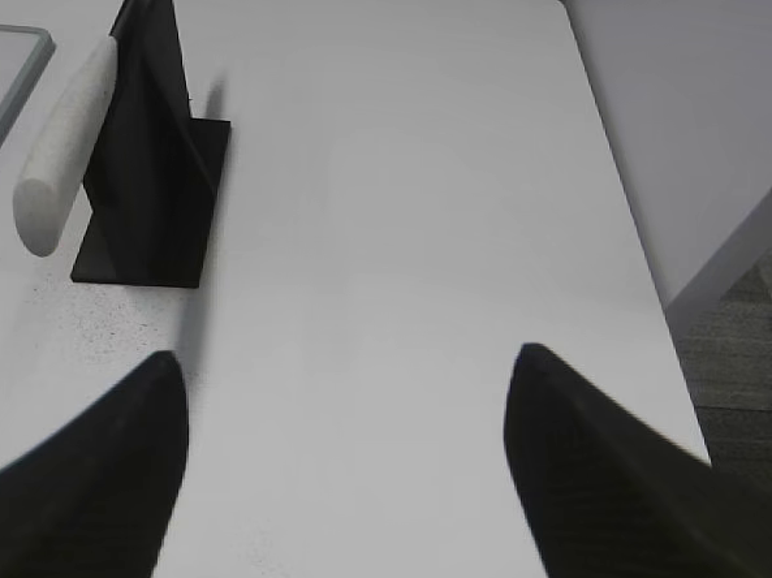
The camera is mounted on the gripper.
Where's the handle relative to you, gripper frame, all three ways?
In the end effector's own frame, reaching the handle takes a move of 12 cm left, 1 cm up and 17 cm forward.
